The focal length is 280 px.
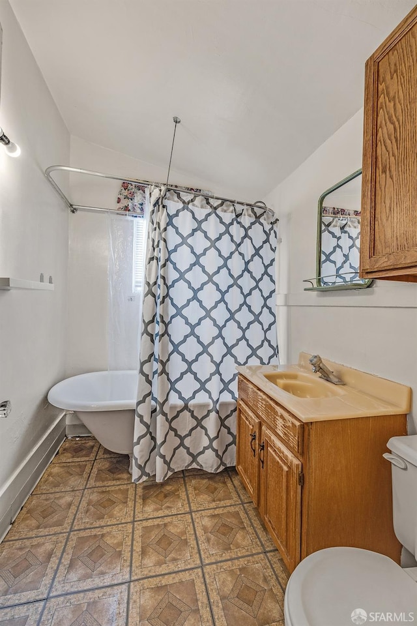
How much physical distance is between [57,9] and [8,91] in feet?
1.53

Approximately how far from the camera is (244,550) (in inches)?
55.9

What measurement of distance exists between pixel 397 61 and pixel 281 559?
209 centimetres

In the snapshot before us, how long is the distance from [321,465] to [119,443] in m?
1.46

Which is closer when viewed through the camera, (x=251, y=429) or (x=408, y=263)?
(x=408, y=263)

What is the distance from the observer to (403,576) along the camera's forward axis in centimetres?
84

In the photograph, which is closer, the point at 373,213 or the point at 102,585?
the point at 373,213

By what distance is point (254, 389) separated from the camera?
1.57 m

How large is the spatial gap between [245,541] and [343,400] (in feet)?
3.04

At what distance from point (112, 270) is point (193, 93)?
4.26 feet

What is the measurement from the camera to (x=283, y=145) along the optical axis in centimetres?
189

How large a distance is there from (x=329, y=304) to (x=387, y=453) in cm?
85

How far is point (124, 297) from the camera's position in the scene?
2.26m

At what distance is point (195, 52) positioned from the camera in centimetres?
140

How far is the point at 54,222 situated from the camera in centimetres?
226

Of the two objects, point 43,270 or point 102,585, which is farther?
point 43,270

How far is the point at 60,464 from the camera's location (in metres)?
2.14

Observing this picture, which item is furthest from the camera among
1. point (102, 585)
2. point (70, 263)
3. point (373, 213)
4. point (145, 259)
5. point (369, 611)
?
point (70, 263)

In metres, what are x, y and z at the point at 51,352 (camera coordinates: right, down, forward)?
(-1.25, 0.31, 2.26)

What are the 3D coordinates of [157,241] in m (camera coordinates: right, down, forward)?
(-0.34, -0.47, 1.88)

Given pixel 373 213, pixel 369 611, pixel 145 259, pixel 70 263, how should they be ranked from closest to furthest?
pixel 369 611 → pixel 373 213 → pixel 145 259 → pixel 70 263

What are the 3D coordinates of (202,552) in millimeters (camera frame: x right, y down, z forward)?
(-27, 1182, 1404)

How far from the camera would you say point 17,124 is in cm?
161
